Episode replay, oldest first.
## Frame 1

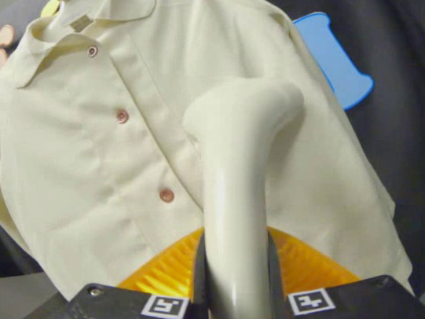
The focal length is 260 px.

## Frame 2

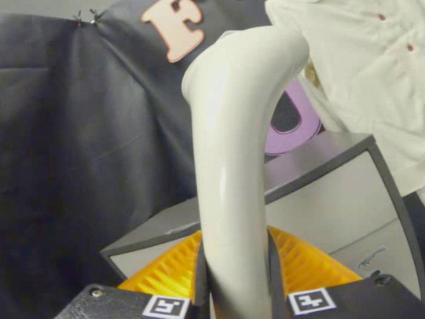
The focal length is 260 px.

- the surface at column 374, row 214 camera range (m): 0.31
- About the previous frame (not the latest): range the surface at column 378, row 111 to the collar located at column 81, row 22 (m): 0.66
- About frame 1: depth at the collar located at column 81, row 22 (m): 0.25
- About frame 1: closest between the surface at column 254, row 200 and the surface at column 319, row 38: surface at column 254, row 200
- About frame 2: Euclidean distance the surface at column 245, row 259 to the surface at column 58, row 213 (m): 0.60
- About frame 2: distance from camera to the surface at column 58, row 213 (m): 0.54
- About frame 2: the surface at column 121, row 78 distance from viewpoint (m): 0.85
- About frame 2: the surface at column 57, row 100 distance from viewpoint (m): 0.66
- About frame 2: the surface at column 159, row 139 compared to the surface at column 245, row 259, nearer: surface at column 245, row 259
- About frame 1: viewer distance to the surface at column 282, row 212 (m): 0.22
